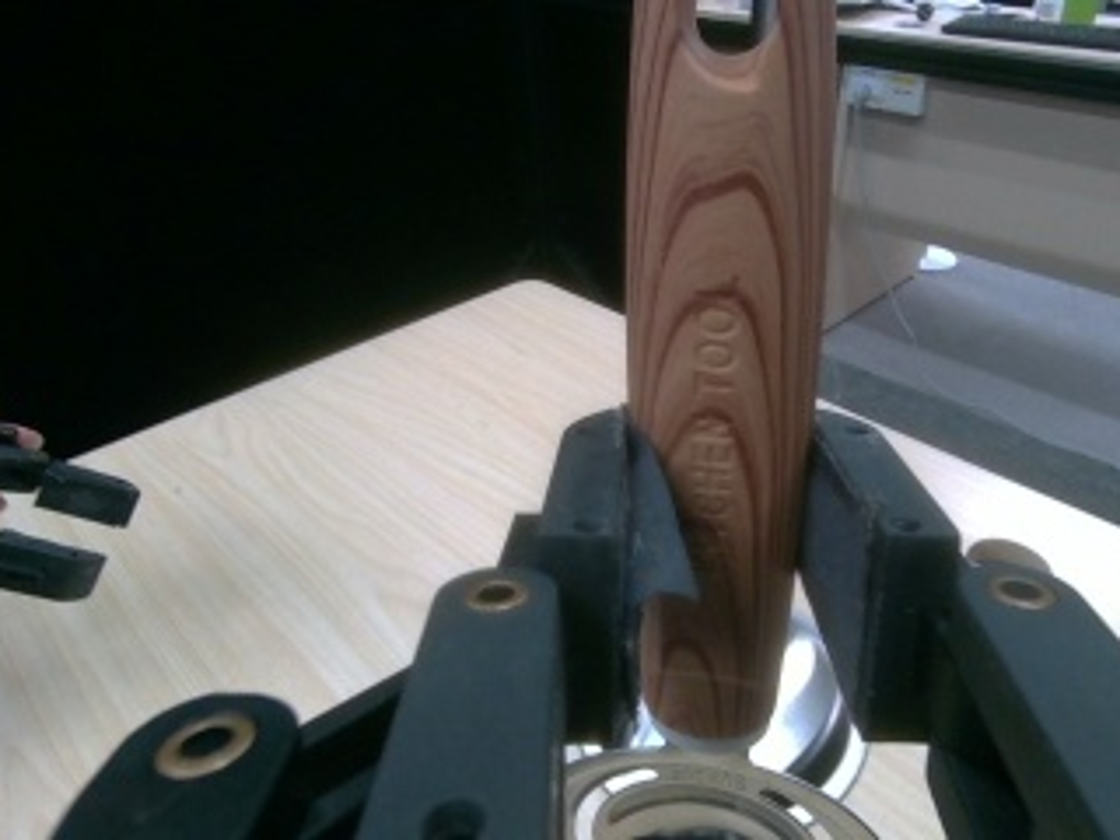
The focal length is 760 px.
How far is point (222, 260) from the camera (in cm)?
105.2
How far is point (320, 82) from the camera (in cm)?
106.1
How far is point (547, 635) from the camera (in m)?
0.065
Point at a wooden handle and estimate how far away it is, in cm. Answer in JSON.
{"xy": [729, 369], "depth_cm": 9.1}
